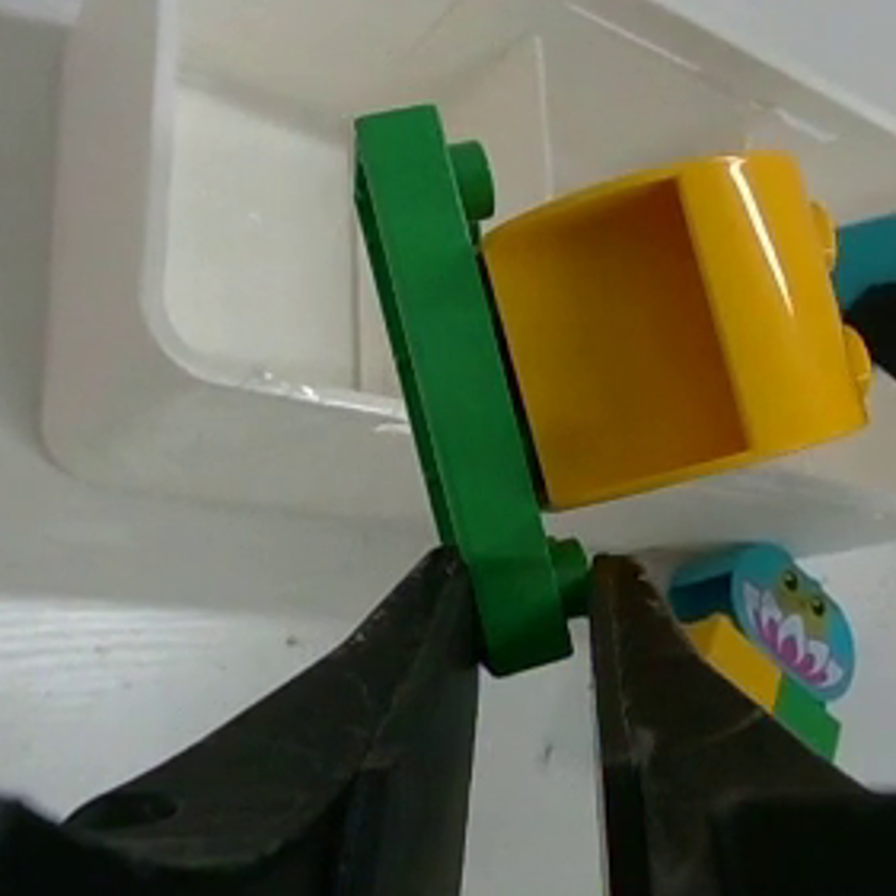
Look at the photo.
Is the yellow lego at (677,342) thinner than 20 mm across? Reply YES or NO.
NO
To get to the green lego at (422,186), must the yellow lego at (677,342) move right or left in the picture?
left
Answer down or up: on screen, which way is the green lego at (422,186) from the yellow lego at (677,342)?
up
